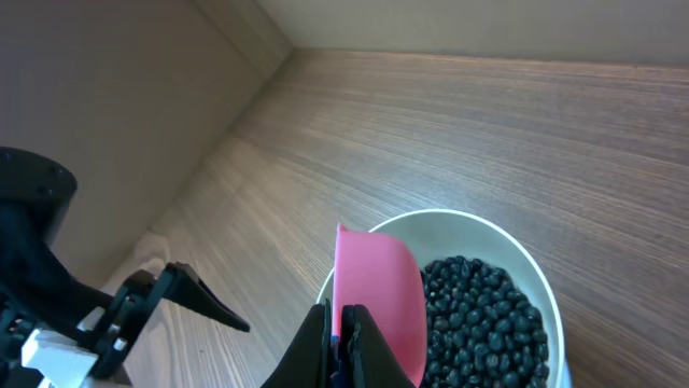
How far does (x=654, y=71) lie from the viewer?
12.46 inches

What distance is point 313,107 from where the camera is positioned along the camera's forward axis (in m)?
0.66

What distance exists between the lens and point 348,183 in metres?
0.49

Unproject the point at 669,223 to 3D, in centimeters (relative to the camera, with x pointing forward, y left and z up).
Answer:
(25.2, -23.9, -2.2)

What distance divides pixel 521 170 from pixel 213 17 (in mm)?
714

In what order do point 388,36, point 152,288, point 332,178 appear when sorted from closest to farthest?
point 152,288
point 332,178
point 388,36

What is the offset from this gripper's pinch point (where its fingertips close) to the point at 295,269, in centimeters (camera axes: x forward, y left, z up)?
(36.4, 6.0, -6.6)

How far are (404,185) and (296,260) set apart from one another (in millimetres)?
174

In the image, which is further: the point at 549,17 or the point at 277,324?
the point at 277,324

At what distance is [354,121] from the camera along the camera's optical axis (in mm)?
559

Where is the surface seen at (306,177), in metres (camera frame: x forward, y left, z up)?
(0.556, 0.055, 0.025)

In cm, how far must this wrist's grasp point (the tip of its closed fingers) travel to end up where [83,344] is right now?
18.4

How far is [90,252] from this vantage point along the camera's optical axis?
782mm

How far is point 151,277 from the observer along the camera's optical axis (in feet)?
0.88

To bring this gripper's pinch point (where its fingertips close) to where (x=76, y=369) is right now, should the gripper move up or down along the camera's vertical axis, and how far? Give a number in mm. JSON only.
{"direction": "down", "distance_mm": 56}

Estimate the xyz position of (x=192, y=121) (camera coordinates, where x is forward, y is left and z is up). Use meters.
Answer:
(0.803, 0.344, 0.166)

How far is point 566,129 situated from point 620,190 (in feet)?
0.27

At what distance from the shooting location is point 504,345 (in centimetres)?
22.0

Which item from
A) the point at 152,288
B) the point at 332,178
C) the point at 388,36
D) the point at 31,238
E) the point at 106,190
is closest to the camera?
the point at 31,238

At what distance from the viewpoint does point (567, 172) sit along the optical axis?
31.5 centimetres

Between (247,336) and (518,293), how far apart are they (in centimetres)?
34.3

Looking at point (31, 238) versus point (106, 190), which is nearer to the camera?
point (31, 238)

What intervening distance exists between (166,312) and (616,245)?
630 millimetres

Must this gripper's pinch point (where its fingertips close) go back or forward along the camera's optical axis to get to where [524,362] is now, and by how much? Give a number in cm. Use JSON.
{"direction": "forward", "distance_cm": 11.5}

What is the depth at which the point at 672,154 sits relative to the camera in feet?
0.90

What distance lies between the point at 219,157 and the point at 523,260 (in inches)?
28.72

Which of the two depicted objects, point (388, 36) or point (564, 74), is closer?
point (564, 74)
